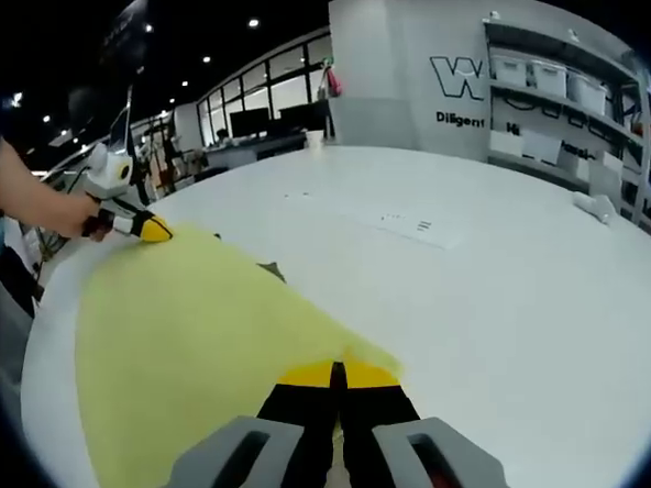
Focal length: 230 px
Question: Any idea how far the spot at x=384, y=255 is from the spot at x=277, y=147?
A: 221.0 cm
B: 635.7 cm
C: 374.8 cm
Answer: A

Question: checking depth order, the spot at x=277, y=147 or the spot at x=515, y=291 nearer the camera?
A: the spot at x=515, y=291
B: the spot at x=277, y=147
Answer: A

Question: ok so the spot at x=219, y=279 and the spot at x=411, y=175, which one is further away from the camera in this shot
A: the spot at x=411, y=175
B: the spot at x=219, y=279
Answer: A

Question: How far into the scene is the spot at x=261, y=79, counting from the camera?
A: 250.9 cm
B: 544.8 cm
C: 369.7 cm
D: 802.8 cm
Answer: C

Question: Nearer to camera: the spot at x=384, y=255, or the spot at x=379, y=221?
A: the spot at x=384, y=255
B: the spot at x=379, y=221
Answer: A

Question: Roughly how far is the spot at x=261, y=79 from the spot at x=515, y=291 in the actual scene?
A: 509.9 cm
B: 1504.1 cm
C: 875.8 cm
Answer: A

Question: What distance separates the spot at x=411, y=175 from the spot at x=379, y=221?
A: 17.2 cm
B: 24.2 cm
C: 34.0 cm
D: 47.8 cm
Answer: B

